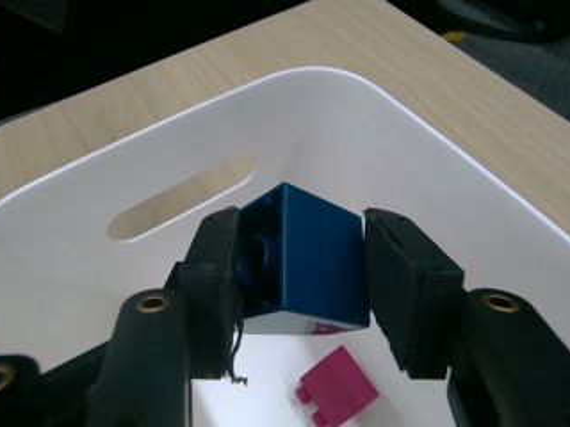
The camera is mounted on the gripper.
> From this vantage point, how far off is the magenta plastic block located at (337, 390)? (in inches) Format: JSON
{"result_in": 8.5}
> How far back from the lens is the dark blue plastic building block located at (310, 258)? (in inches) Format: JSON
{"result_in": 3.5}
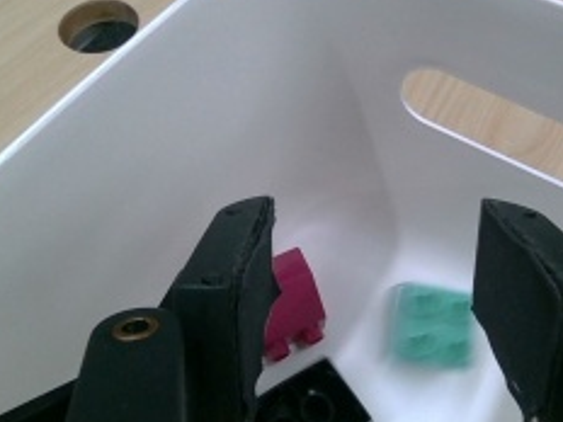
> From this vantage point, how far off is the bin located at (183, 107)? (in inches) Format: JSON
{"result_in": 6.0}
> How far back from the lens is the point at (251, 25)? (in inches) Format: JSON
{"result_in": 6.2}
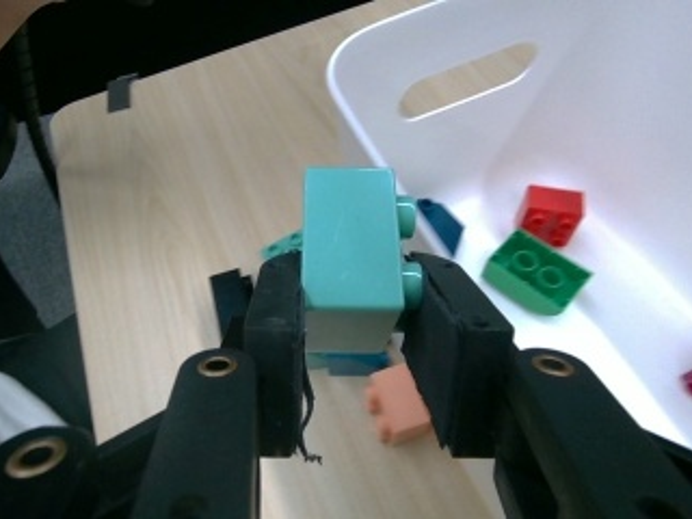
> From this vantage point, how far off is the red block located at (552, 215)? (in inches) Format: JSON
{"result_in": 11.2}
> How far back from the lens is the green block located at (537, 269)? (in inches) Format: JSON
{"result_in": 10.9}
